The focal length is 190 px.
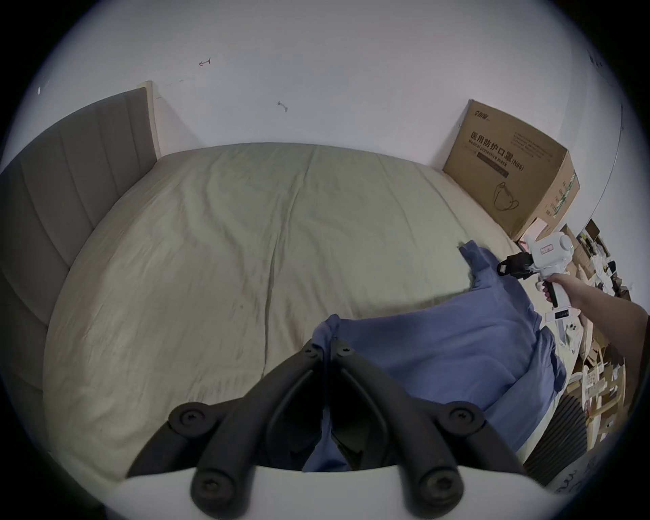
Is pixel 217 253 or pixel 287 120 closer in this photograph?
pixel 217 253

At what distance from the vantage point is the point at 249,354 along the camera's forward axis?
0.196 m

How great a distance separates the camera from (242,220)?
13.51 inches

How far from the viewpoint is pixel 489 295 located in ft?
0.969

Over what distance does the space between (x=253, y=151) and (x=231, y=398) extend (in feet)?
2.431

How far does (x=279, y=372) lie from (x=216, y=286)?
0.712ft

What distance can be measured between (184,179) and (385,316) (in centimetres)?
61.7

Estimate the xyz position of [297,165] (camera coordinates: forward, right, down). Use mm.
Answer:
(555, -88, -303)

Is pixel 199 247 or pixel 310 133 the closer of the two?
pixel 199 247

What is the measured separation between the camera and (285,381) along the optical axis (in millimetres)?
67

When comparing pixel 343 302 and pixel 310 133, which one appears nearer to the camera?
pixel 343 302

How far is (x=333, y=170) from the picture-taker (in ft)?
1.851

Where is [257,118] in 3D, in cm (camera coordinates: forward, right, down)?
(62.1, -27.7, -58.5)

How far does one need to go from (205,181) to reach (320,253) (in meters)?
0.399

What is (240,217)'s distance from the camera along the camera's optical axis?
0.347 m

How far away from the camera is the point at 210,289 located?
0.783 feet

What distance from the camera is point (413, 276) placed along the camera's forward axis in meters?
0.317

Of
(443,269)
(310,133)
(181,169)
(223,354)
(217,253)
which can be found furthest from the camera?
(310,133)

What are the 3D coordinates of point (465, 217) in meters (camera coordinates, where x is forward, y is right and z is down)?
(0.542, 0.487, -0.152)

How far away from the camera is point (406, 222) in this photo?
426mm

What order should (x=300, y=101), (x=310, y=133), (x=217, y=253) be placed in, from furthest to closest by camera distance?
(x=310, y=133), (x=300, y=101), (x=217, y=253)

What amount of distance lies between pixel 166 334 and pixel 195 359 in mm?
58

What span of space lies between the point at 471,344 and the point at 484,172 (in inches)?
35.02
